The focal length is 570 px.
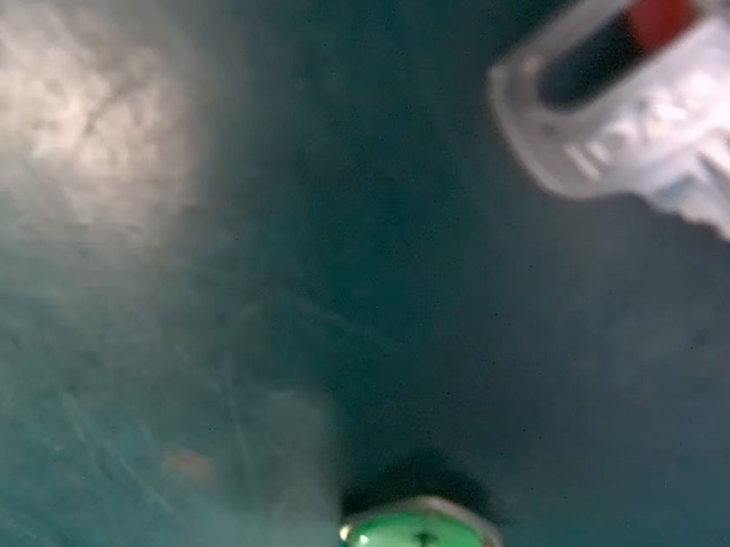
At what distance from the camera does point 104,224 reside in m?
0.069

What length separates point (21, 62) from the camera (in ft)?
0.191

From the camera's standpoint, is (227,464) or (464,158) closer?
(464,158)

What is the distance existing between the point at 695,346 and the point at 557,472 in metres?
0.027

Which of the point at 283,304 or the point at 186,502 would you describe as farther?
the point at 186,502

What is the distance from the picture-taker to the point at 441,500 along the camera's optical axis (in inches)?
3.89

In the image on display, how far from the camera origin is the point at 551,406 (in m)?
0.089

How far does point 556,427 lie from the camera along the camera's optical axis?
0.091 metres

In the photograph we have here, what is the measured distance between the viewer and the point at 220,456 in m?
0.093

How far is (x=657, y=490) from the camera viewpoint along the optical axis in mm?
100

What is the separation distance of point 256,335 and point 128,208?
0.079 feet

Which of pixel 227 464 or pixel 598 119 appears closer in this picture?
pixel 598 119

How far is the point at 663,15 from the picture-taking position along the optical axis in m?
0.060

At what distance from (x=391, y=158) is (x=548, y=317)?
30 millimetres

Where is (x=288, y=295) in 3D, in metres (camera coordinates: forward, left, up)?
(0.076, 0.011, -0.003)

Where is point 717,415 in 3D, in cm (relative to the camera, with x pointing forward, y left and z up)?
(9.1, -4.9, -1.9)

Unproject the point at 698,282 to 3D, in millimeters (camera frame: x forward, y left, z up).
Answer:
(79, -40, -1)

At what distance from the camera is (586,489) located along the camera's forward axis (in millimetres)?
99

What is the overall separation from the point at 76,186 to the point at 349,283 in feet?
0.119

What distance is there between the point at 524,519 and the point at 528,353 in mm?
36
